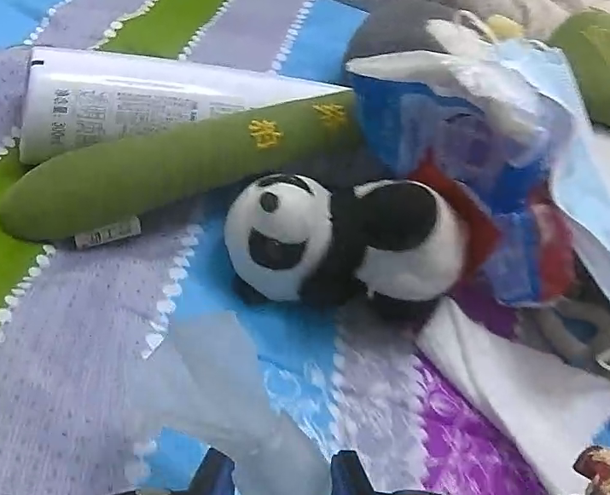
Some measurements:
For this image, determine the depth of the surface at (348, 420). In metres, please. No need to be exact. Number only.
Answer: 0.26
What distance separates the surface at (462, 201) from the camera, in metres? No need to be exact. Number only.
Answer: 0.28
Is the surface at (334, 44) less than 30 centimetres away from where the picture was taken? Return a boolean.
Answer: false
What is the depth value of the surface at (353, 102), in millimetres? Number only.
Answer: 316
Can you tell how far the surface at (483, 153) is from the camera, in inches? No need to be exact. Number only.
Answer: 11
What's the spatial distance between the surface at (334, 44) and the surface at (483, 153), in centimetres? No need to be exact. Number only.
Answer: 26
